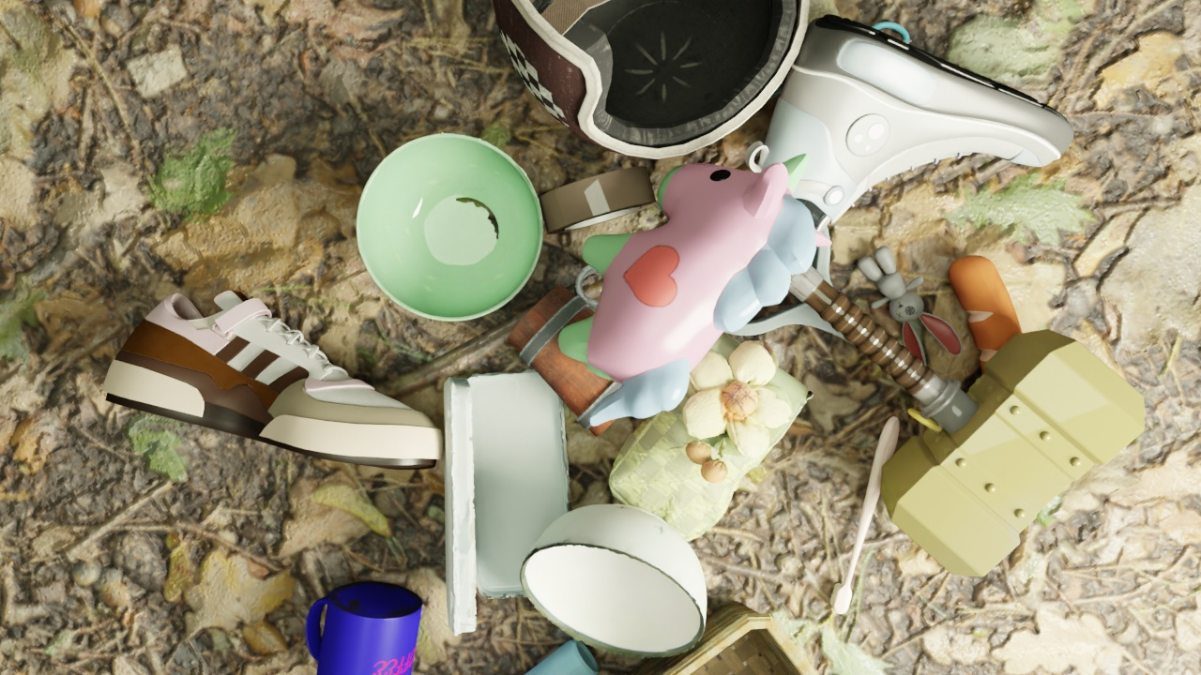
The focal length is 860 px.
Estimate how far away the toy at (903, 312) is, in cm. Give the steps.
Opposite edges: (883, 246), (950, 353)
Actual size parallel to the image plane ≈ 10.9 cm
Size in the image = √((950 − 883)² + (353 − 246)²) = 126 px
Depth = focal length × actual size / size in the image = 860 × 10.9 / 126 = 74.4 cm
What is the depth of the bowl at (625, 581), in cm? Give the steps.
Opposite edges: (520, 581), (705, 581)
Actual size parallel to the image plane ≈ 15.1 cm
Size in the image = 705 − 520 = 185 px
Depth = focal length × actual size / size in the image = 860 × 15.1 / 185 = 70.2 cm
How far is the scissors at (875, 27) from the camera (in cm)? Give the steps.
Opposite edges: (776, 91), (912, 39)
Actual size parallel to the image plane ≈ 12.5 cm
Size in the image = √((912 − 776)² + (91 − 39)²) = 146 px
Depth = focal length × actual size / size in the image = 860 × 12.5 / 146 = 73.6 cm
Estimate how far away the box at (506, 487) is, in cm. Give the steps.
Opposite edges: (470, 376), (475, 630)
Actual size parallel to the image plane ≈ 21.3 cm
Size in the image = √((475 − 470)² + (630 − 376)²) = 254 px
Depth = focal length × actual size / size in the image = 860 × 21.3 / 254 = 72.1 cm
